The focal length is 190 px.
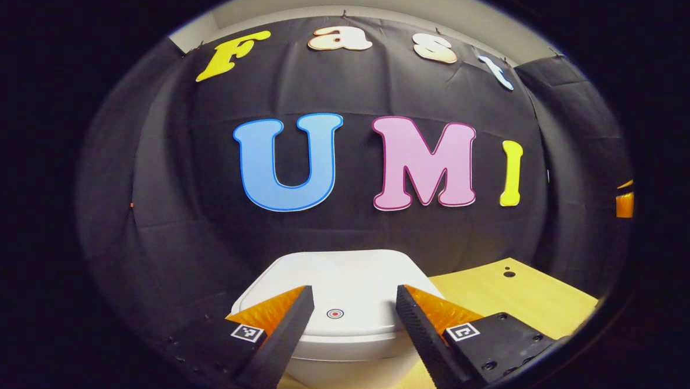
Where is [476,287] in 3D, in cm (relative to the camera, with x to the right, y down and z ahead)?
(48.4, 38.2, 48.1)

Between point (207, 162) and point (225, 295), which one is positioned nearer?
point (207, 162)

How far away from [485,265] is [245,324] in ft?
3.055

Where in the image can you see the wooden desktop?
(506,300)

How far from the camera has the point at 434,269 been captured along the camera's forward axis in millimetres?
604

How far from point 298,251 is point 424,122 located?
61.2 cm

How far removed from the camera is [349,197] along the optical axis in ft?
1.783

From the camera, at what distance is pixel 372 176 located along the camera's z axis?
21.02 inches

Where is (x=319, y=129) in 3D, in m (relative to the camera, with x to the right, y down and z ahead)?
(-0.074, -0.210, 0.499)

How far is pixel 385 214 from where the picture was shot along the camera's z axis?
557mm

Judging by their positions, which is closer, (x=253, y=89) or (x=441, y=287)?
(x=253, y=89)

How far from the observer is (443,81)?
18.73 inches

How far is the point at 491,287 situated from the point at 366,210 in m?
0.585

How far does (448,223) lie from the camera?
22.00 inches

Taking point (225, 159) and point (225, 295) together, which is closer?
point (225, 159)

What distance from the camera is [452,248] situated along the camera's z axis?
582 millimetres

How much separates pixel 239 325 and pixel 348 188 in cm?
49.1

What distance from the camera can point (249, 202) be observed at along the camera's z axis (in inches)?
20.84

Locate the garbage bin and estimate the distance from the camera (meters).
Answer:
[342, 347], 0.097 meters
